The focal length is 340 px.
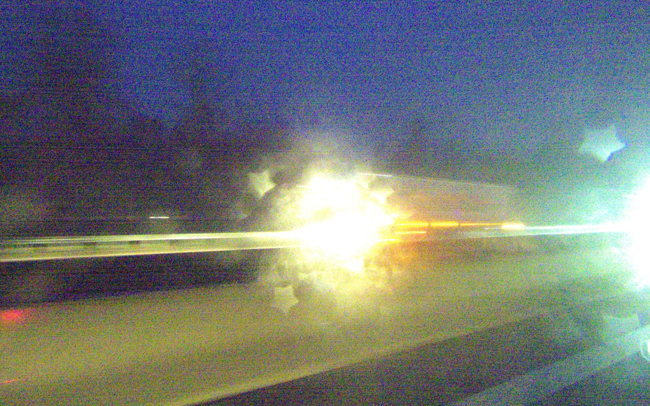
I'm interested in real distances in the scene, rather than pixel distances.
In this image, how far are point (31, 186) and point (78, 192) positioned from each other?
8.80ft

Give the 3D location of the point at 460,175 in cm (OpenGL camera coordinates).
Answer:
(947, 186, -2401)

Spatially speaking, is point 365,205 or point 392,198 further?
point 392,198

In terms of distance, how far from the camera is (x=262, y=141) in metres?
29.2

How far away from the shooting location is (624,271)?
22.5 ft

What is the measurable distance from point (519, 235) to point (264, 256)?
609 centimetres

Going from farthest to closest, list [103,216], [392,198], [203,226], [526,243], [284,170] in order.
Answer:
[103,216], [284,170], [203,226], [392,198], [526,243]

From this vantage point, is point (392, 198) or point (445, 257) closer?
point (445, 257)

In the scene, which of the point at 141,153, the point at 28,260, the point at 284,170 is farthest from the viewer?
the point at 141,153

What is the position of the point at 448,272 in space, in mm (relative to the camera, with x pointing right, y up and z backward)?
(1575, -846, -4362)

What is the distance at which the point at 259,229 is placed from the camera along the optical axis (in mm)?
22194

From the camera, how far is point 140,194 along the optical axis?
37422mm

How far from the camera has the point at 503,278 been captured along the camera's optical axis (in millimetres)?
4958

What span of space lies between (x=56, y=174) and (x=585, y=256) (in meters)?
28.6

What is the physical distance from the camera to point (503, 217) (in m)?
26.3

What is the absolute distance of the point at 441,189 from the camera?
22.9 meters

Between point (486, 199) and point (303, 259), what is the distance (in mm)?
24161

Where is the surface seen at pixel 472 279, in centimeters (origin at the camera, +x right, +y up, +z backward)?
(197, -98, -457)

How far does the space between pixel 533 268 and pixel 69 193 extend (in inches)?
1082

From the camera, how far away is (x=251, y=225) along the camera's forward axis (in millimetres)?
26435

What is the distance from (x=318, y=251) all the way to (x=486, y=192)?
2373 centimetres

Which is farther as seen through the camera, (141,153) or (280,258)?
(141,153)

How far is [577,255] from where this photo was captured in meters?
6.07
